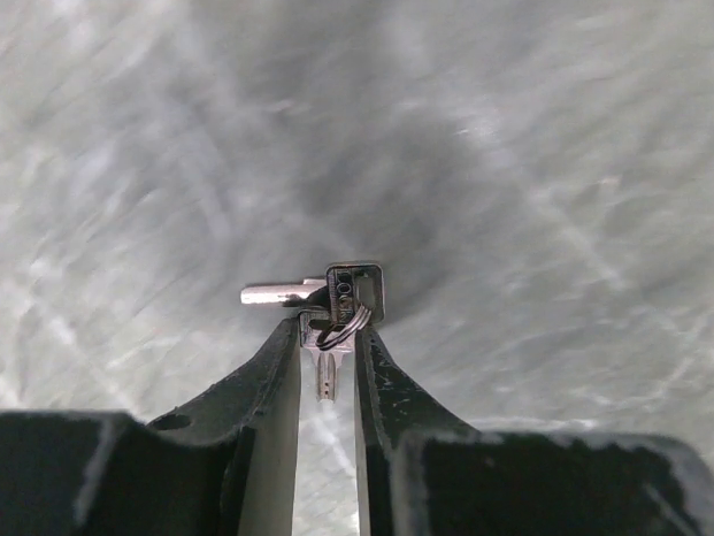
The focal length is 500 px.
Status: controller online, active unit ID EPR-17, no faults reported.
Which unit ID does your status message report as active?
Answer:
The active unit ID is EPR-17.
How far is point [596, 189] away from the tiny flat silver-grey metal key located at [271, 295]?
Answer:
About 9.2 cm apart.
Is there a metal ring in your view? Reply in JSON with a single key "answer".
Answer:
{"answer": "yes"}
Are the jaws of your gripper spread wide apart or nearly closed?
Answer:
The jaws are nearly closed, with only a narrow gap between their tips.
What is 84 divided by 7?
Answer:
It's 12
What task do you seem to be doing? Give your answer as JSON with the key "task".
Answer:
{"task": "picking up or putting down a small set of keys"}
